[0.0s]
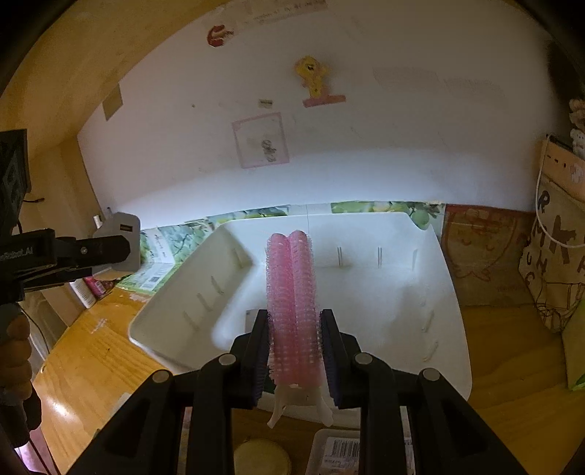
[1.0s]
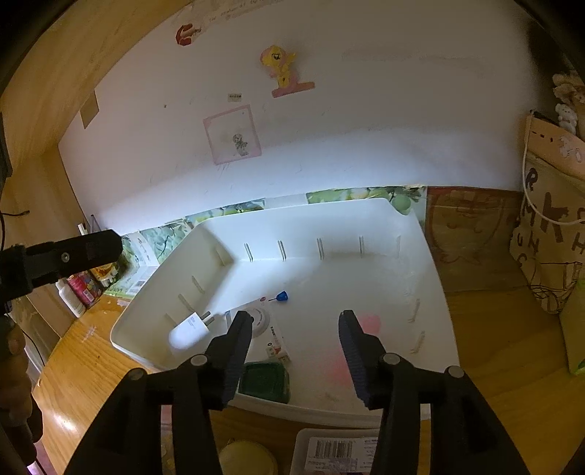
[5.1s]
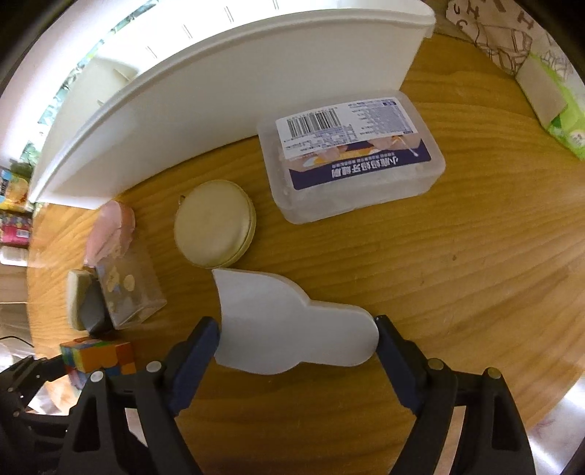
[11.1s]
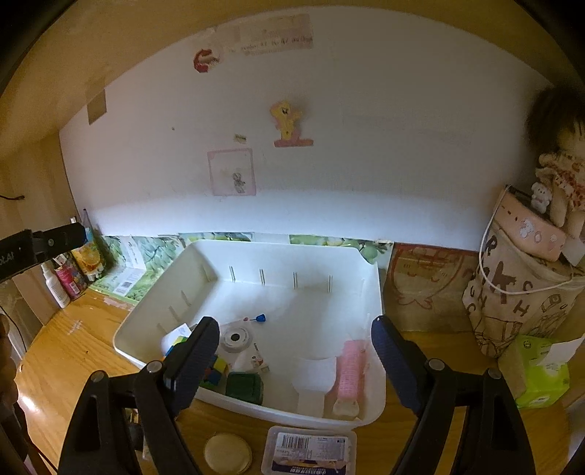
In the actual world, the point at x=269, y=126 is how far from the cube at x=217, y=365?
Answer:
distance from the point at x=269, y=126 to the cube at x=217, y=365 is roughly 30.9 centimetres
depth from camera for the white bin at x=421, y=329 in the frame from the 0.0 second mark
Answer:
From the look of it, the white bin at x=421, y=329 in the frame from the 0.0 second mark is 22.1 centimetres from the camera.
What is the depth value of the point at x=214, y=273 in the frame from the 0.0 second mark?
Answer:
The camera sees the point at x=214, y=273 in the frame from the 0.0 second mark at a depth of 33.8 centimetres.
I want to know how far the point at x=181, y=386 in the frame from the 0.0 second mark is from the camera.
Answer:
From the look of it, the point at x=181, y=386 in the frame from the 0.0 second mark is 6.5 centimetres from the camera.
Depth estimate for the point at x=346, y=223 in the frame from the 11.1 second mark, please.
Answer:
The picture puts the point at x=346, y=223 in the frame from the 11.1 second mark at a depth of 31.4 centimetres.
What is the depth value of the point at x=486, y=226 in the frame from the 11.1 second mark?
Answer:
The point at x=486, y=226 in the frame from the 11.1 second mark lies at roughly 26.0 centimetres from the camera.
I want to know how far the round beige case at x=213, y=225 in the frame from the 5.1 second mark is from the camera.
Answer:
The camera is separated from the round beige case at x=213, y=225 in the frame from the 5.1 second mark by 12.0 centimetres.
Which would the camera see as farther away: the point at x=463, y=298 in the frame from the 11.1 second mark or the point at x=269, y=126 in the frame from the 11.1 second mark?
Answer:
In terms of distance to the camera, between the point at x=463, y=298 in the frame from the 11.1 second mark and the point at x=269, y=126 in the frame from the 11.1 second mark the larger belongs to the point at x=463, y=298 in the frame from the 11.1 second mark.
